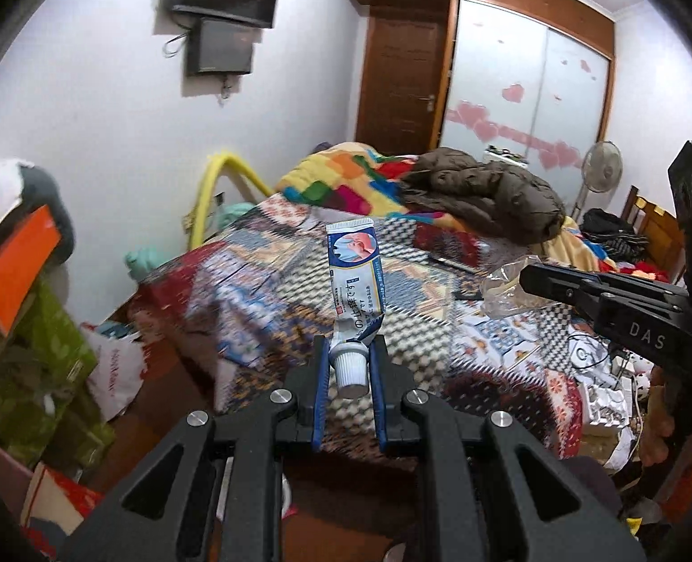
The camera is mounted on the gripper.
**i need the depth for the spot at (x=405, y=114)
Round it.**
That's 254 centimeters.

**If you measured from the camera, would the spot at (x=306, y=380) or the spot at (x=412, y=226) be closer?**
The spot at (x=306, y=380) is nearer.

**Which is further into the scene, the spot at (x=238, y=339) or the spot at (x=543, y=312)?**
The farther one is the spot at (x=543, y=312).

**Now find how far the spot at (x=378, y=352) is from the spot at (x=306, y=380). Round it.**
Around 3 centimeters.

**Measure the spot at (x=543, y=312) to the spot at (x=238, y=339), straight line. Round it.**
That's roughly 74 centimeters.

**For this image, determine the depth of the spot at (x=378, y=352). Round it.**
The spot at (x=378, y=352) sits about 11 centimeters away.

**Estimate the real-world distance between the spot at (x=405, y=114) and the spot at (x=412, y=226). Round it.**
My estimate is 244 centimeters.

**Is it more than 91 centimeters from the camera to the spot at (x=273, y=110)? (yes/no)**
yes

